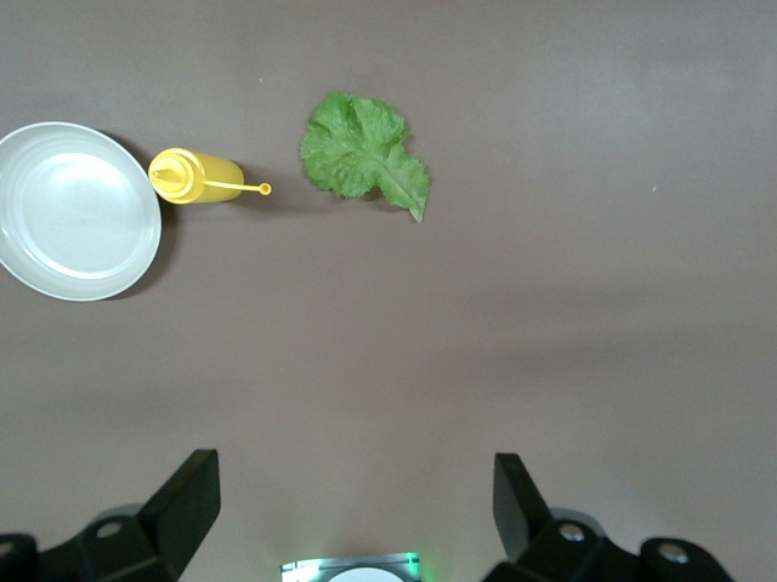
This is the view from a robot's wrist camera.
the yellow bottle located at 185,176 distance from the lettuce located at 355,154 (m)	0.20
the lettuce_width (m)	0.14
